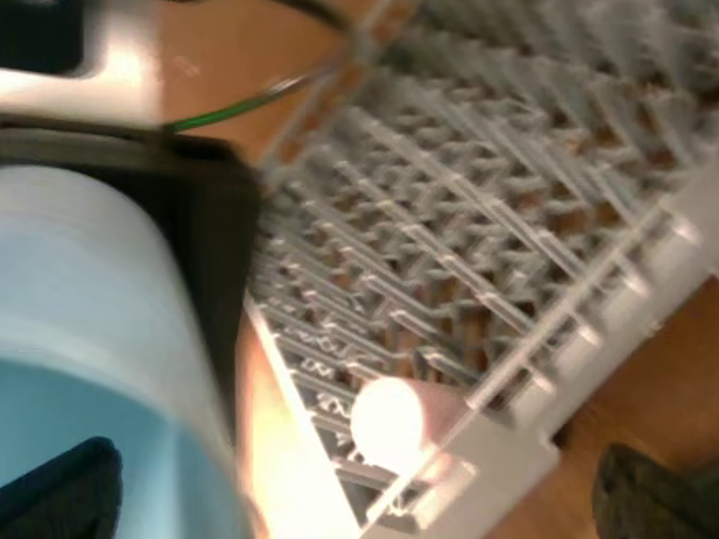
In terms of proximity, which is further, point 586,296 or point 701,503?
point 586,296

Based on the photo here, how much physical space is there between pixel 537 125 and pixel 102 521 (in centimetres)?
48.7

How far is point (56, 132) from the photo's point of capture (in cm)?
12.7

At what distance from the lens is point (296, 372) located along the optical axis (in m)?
0.526

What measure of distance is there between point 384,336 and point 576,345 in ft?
0.745

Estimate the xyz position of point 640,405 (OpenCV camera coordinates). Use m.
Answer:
(0.180, 0.087, 0.342)

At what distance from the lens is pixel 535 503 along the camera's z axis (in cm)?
36.1

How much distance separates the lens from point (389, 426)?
0.341 metres

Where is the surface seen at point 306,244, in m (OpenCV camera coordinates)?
(-0.062, -0.030, 0.631)

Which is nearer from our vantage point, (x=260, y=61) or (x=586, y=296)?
(x=586, y=296)

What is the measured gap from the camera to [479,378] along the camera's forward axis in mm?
425

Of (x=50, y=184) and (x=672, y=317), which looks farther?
(x=672, y=317)

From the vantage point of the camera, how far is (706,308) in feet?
1.117

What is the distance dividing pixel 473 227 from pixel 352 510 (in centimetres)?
26.0

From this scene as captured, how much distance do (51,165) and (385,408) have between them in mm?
273

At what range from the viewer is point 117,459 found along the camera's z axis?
9.3cm

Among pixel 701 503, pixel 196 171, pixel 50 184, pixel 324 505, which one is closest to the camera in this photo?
pixel 701 503

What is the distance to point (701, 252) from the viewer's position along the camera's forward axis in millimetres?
309

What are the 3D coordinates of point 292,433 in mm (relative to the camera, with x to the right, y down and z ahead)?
(-71, 173, 561)

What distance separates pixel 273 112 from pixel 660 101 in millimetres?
579

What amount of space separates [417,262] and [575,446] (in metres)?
0.228

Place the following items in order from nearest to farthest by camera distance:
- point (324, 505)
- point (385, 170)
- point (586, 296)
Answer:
1. point (586, 296)
2. point (324, 505)
3. point (385, 170)

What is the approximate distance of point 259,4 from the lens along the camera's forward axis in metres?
0.762
